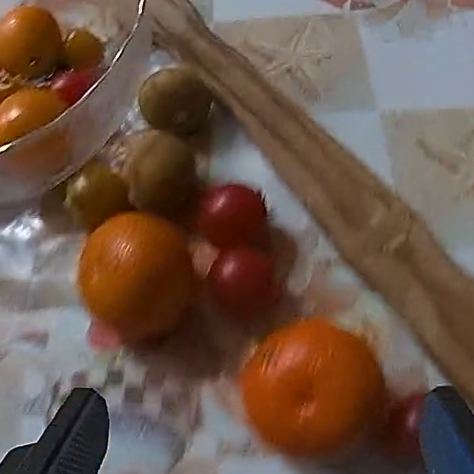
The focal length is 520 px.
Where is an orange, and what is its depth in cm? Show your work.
Position in the image: (314, 386)
Edges: (245, 418), (379, 362)
Apparent size = sqrt((379 - 245)**2 + (418 - 362)**2) = 145 px
Physical size ~ 3.8 cm
Depth = focal length * physical size / apparent size = 520 * 3.8 / 145 = 13.6 cm
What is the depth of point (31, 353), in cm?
16.4
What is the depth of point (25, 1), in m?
0.203
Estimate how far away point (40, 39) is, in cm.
19.1
